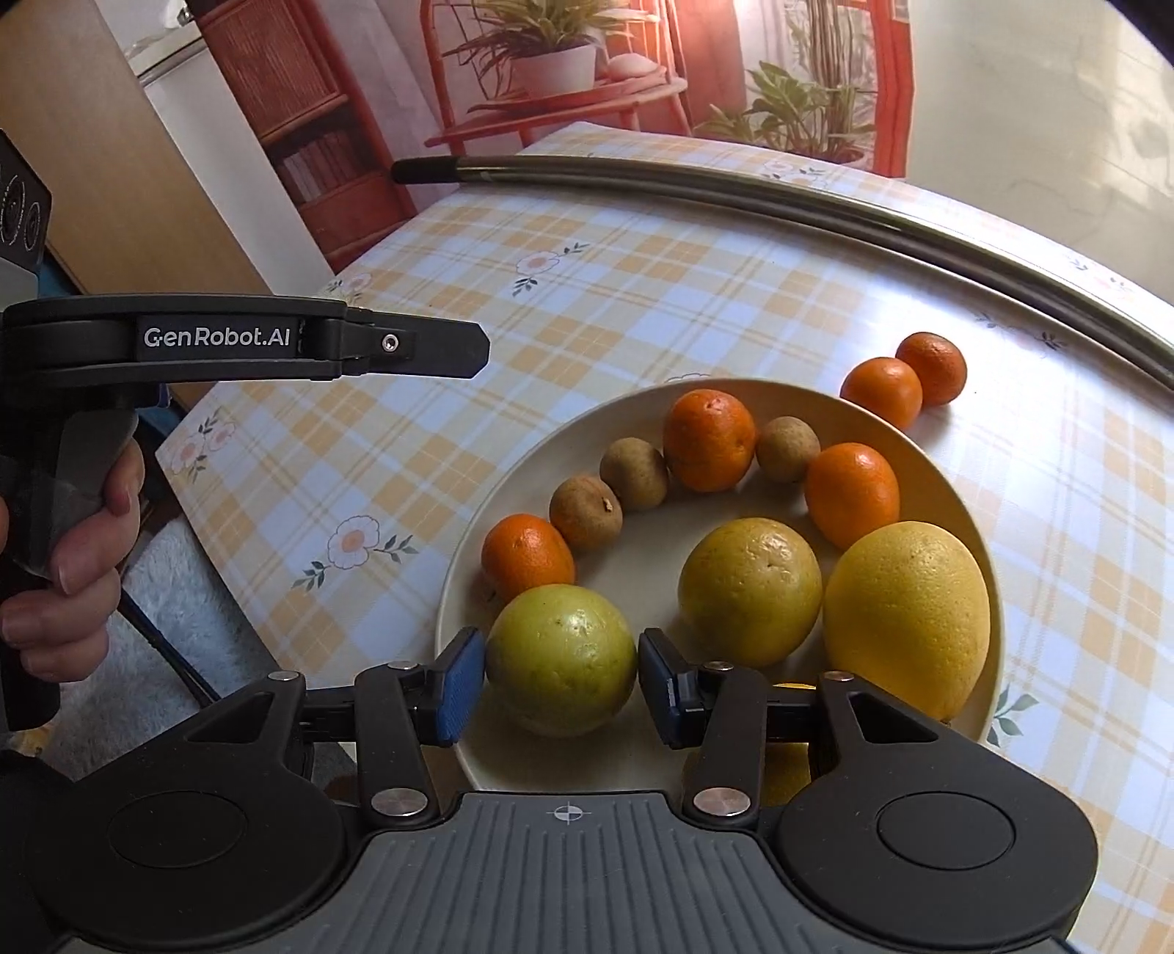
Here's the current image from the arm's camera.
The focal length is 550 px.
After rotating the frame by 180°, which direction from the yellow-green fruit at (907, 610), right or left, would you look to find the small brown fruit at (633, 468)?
right
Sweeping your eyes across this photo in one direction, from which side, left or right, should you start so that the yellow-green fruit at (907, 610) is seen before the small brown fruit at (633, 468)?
right
